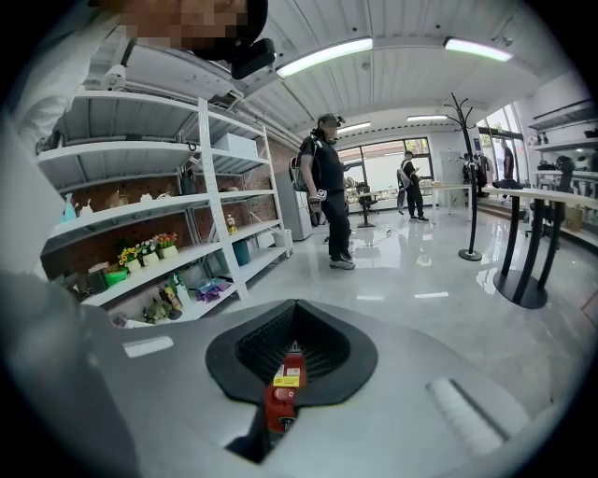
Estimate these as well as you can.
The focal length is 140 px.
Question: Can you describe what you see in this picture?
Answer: It's a fisheye view of a bright room with white shelves on the left, people standing on a shiny floor, tall tables on the right, and a gripper in the foreground with a red object at its center.

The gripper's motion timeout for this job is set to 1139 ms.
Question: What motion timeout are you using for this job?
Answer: The motion timeout is 1139 ms.

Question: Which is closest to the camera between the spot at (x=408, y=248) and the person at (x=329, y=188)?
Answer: person at (x=329, y=188)

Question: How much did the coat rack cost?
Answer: Can't tell from the photo.

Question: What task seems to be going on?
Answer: Unclear; perhaps handling items near the shelves.

